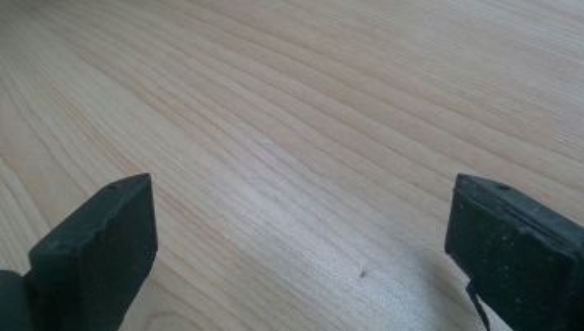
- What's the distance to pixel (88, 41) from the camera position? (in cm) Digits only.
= 21.6
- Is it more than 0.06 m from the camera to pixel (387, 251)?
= Yes
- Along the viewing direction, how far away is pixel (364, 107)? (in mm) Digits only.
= 155
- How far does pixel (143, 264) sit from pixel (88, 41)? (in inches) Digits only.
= 7.5
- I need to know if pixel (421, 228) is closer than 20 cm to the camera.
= Yes
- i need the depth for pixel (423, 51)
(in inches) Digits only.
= 6.8
